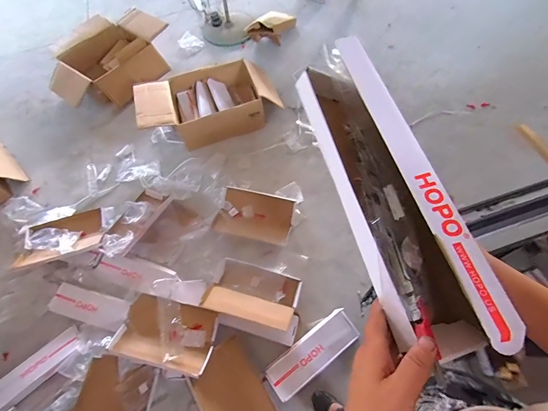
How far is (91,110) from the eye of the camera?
2142 millimetres

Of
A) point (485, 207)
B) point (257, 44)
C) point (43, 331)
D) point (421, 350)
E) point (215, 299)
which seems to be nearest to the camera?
point (421, 350)

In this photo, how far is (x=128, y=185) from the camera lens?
1.88m

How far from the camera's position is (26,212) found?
1.79m

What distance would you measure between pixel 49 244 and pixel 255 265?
3.569 ft

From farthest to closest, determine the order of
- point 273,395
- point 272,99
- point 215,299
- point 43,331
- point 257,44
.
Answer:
1. point 257,44
2. point 272,99
3. point 43,331
4. point 215,299
5. point 273,395

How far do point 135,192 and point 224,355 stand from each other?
1108 millimetres

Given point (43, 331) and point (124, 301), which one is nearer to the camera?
point (124, 301)

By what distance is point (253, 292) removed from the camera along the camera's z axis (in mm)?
1513

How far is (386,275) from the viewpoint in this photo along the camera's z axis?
0.32m

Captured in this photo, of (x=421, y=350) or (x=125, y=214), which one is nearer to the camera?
(x=421, y=350)

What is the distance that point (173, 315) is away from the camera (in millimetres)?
1334

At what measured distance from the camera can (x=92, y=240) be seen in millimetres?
1569

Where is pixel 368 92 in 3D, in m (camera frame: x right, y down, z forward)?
(0.120, -0.144, 0.381)

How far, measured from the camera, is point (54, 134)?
82.94 inches

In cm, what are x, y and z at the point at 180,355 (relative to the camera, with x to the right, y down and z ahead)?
(-38.5, 62.3, 124.4)

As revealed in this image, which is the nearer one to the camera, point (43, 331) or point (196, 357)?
point (196, 357)

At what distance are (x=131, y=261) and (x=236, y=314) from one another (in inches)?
25.71

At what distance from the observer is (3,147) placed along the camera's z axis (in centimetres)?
206.5

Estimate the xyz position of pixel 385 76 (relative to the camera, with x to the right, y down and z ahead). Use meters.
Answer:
(0.963, -1.123, 2.606)

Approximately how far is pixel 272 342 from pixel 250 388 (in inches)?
7.72

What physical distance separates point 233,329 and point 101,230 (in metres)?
0.94

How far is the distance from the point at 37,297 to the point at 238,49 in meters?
2.32
